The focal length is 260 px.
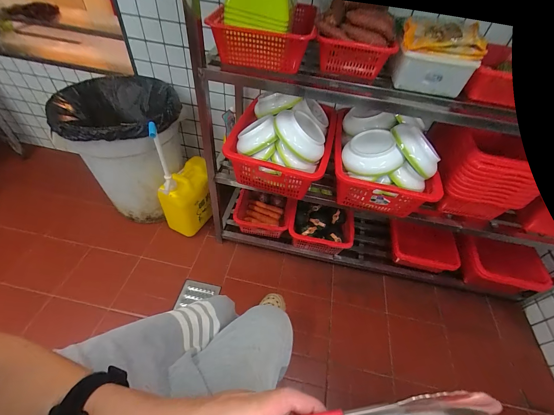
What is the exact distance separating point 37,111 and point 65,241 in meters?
1.08

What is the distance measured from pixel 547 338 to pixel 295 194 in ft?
4.83

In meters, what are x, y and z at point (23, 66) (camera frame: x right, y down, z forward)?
(-1.667, -0.932, 1.711)

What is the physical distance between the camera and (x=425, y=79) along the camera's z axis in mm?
799

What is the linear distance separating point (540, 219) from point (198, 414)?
1440mm

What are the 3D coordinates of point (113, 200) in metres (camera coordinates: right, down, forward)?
(-0.927, -0.042, 1.474)

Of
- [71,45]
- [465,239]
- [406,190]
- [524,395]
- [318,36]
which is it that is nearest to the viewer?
[318,36]

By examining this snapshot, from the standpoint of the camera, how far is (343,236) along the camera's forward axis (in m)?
1.40

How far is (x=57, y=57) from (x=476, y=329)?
10.349ft

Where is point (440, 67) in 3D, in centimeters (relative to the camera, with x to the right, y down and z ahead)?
(48.5, -41.5, 76.9)

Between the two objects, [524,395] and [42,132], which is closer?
[524,395]

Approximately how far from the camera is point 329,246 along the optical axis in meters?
1.42

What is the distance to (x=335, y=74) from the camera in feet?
2.93

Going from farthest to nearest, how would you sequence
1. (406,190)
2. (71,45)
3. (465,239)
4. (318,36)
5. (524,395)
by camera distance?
(71,45)
(465,239)
(524,395)
(406,190)
(318,36)

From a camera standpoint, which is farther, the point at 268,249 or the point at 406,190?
the point at 268,249

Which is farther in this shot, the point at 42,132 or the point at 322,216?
the point at 42,132

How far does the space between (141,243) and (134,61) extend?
120.1 centimetres

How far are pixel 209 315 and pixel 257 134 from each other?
0.69 metres

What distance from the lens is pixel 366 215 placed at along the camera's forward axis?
163.9 cm

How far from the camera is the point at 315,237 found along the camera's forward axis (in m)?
1.44

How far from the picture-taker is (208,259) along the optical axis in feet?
5.36

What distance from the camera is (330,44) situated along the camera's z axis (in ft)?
2.55

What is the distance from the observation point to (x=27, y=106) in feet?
6.25
